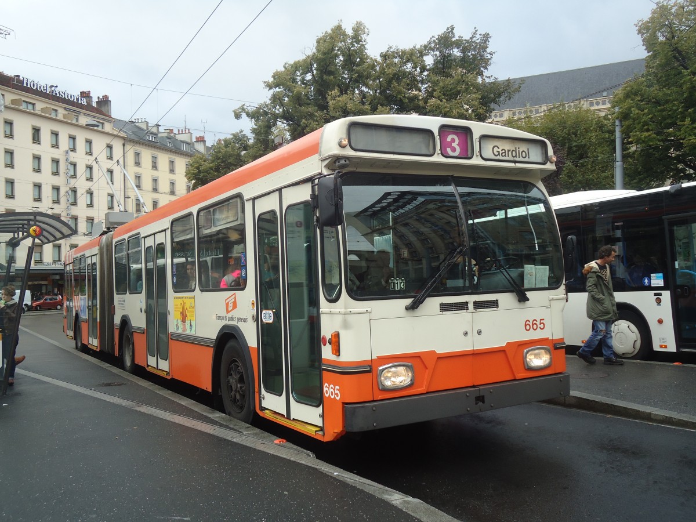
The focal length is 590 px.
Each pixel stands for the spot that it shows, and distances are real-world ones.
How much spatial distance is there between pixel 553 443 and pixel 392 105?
24.9 metres

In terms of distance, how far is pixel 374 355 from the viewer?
4559 mm

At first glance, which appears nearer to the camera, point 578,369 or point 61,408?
point 61,408

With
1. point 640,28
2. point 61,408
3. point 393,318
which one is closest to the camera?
point 393,318

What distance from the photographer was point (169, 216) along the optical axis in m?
8.74

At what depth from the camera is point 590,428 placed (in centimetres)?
619

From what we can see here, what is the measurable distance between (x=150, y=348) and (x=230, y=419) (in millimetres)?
4036

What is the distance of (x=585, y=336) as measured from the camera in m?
10.8

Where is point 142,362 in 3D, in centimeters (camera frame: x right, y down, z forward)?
(-353, 174, 1020)

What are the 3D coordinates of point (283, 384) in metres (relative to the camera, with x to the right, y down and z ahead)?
(-0.60, 1.14, 5.48)

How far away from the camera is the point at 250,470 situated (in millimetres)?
4598

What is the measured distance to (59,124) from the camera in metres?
61.2

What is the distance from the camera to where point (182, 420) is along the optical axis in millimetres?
6262

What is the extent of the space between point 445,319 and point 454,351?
0.89 ft

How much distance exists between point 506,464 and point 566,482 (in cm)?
63

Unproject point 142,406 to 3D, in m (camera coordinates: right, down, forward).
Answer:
(-2.46, 1.74, 7.09)

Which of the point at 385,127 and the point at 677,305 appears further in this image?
the point at 677,305

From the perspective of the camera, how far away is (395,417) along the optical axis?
177 inches

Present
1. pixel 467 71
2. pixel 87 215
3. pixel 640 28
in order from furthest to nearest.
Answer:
1. pixel 87 215
2. pixel 467 71
3. pixel 640 28

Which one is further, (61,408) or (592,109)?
(592,109)

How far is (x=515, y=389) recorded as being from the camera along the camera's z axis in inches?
199

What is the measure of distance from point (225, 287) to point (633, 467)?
14.4ft

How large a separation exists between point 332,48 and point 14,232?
73.1 ft
